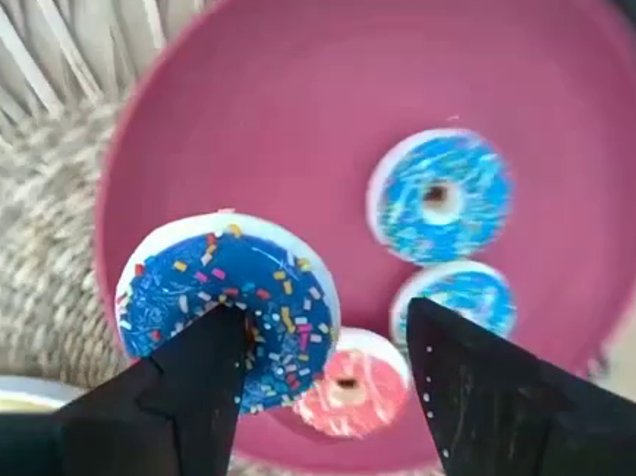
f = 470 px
Prompt: If you rotated this photo by 180 degrees, would the red-pink donut at (349,406) be the lower of the two, compared with the blue-iced donut at (440,185)?
Response: no

Prompt: Using top-left origin pixel coordinates, which of the red-pink donut at (349,406) or the blue-iced donut at (440,185) has the minimum vertical coordinate?
Response: the blue-iced donut

